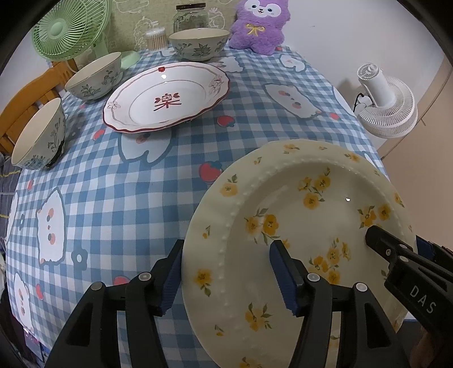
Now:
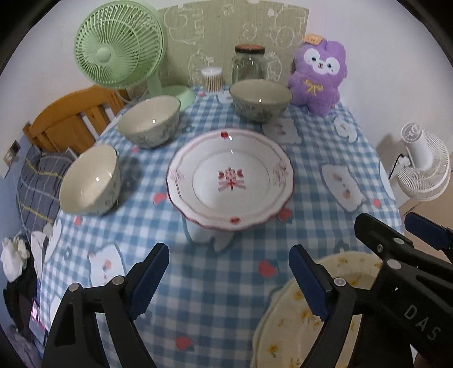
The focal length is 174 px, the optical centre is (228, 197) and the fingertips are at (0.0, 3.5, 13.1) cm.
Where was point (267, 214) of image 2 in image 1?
[199, 110]
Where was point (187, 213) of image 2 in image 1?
[118, 126]
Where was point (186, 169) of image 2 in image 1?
[123, 100]
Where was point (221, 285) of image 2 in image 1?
[156, 194]
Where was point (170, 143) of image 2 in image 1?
[113, 92]
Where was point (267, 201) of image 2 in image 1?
[201, 105]
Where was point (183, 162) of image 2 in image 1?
[120, 95]
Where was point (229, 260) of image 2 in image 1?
[164, 168]
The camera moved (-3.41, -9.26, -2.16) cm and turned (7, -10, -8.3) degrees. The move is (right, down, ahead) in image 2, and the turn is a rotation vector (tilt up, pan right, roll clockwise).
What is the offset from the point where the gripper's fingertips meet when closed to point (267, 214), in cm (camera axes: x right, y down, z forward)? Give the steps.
In image 1: (199, 110)
Lens distortion: too large to triangulate
Depth by eye ≈ 19.9 cm
Right of the camera ≈ 4.6 cm
Down from the camera ≈ 2.0 cm
From the fingertips = (right, down, depth) − fingertips = (4.6, 2.0, 19.9) − (0.0, 3.5, 13.1) = (4.6, -1.5, 6.8) cm
Between the fingers? no
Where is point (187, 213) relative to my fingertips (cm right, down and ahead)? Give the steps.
In image 1: (118, 126)
Lens distortion: too large to triangulate
Depth by eye ≈ 20.3 cm
Right of the camera = (x − centre x) × depth / focal length = (187 − 228) × 20.3 / 174 = -4.8 cm
Down from the camera = (y − centre y) × depth / focal length = (213 − 197) × 20.3 / 174 = 1.9 cm
From the fingertips = (right, down, depth) − fingertips = (-4.8, 1.9, 20.3) − (0.0, 3.5, 13.1) = (-4.8, -1.6, 7.2) cm
Between the fingers? no
